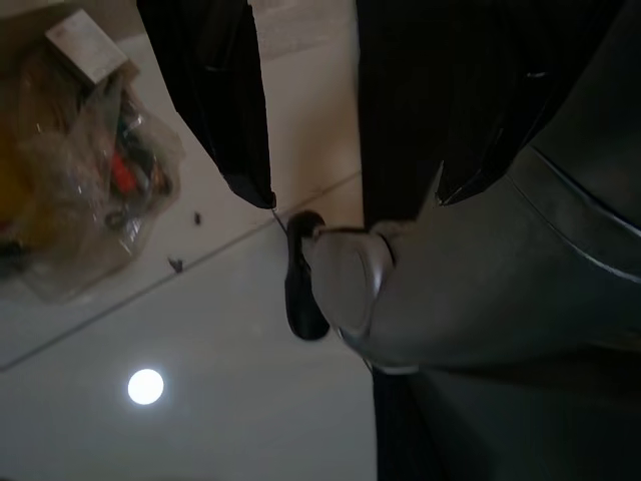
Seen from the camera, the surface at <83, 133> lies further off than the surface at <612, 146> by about 34.9 centimeters.
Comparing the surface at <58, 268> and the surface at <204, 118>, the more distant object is the surface at <58, 268>.
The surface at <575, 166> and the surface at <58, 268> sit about 54.4 centimeters from each other.
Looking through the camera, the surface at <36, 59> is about 46.2 centimeters away.
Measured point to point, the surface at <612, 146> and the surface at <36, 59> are 58.2 centimeters apart.
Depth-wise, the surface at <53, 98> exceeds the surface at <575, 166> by 33.8 centimeters.
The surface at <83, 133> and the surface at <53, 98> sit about 5.4 centimeters from each other.
